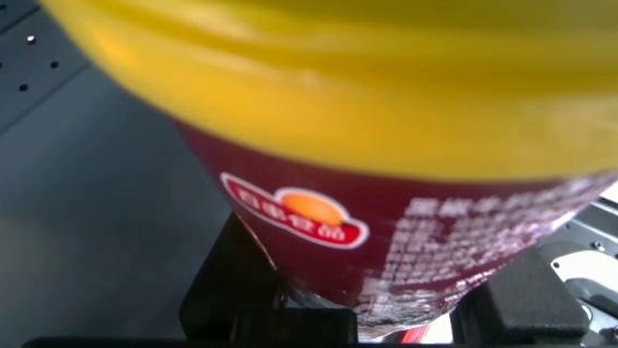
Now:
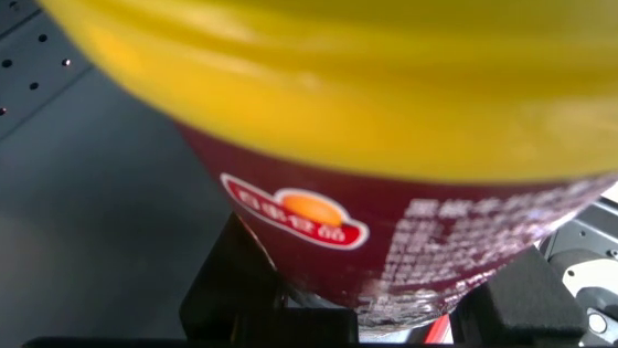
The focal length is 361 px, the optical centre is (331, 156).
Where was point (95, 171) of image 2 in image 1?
[84, 170]
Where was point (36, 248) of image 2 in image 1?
[26, 244]
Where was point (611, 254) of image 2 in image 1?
[595, 246]
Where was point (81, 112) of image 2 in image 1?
[70, 112]
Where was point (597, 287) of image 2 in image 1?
[583, 278]
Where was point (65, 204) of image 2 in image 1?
[55, 202]
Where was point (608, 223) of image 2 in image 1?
[592, 216]
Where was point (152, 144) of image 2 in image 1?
[140, 142]
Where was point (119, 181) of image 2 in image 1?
[108, 179]
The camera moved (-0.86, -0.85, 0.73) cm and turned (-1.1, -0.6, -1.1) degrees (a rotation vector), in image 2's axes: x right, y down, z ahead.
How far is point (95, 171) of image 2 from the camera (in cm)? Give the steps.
Same point in image 1: (84, 170)
Lens distortion: small
With the camera's turn undone = (84, 170) rotated by (1.1, 0.6, 1.1) degrees = (89, 158)
Shift in y = 158 - 171 = -13 px
Pixels from centre = 158 - 156 = 2 px
Depth = (focal length * move down - pixels from centre * move ahead) / shift = (361 * (-0.85) - 2 * 0.73) / (-13) = (-306.85 - 1.46) / (-13) = -308.31 / (-13) = 23.7 cm
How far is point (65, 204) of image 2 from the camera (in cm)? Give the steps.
Same point in image 1: (55, 202)
Lens distortion: small
With the camera's turn undone = (55, 202) rotated by (1.1, 0.6, 1.1) degrees = (61, 189)
Shift in y = 189 - 204 = -15 px
Pixels from centre = 189 - 156 = 33 px
Depth = (focal length * move down - pixels from centre * move ahead) / shift = (361 * (-0.85) - 33 * 0.73) / (-15) = (-306.85 - 24.09) / (-15) = -330.94 / (-15) = 22.1 cm
